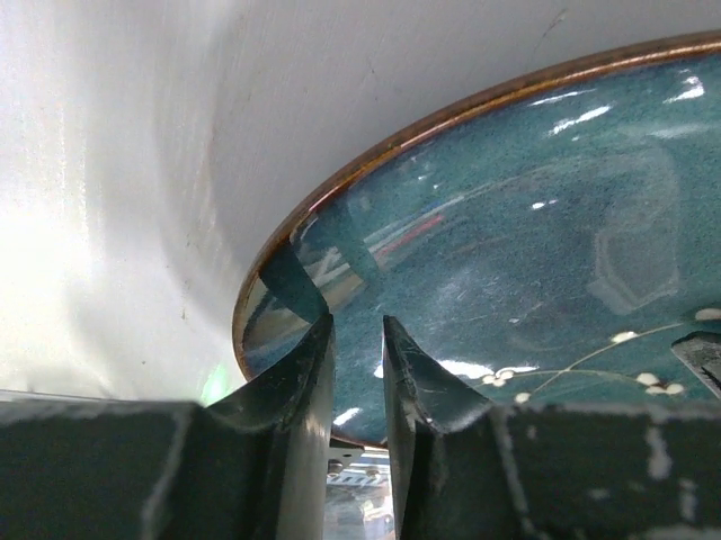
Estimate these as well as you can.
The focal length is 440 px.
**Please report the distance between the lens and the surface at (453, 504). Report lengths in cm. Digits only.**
4.9

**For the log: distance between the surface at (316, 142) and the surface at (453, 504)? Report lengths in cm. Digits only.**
9.2

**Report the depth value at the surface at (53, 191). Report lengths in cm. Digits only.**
12.3

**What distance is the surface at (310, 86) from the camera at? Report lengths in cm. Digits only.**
10.3

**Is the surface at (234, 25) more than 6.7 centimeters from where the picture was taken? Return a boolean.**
true

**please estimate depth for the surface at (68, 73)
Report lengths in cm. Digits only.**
9.7

